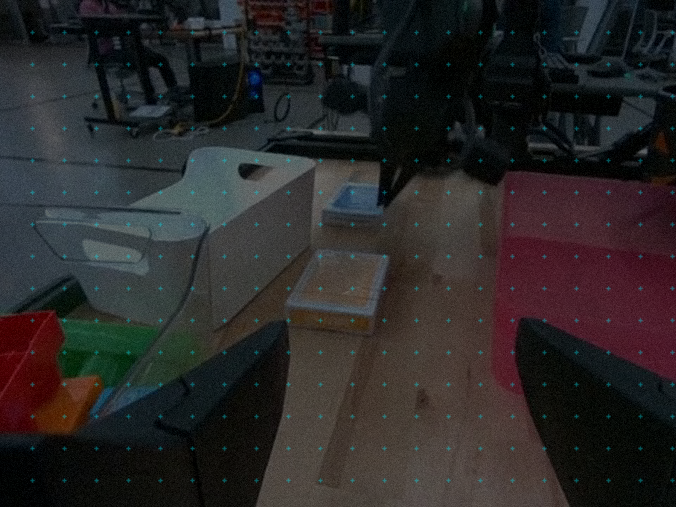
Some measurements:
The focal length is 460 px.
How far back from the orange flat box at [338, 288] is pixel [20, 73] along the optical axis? 5.22 meters
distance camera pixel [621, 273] 0.40 meters
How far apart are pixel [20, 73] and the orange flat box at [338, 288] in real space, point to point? 6.77 meters
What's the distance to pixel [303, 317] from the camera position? 0.34 meters
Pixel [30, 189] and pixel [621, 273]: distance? 3.41 meters
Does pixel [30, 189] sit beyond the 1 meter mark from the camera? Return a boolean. true
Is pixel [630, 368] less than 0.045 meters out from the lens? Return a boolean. false
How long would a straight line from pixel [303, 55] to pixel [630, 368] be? 5.66 meters
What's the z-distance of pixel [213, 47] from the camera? 4.90 meters
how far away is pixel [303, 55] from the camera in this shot 5.24 meters
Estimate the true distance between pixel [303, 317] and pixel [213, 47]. 5.23 meters
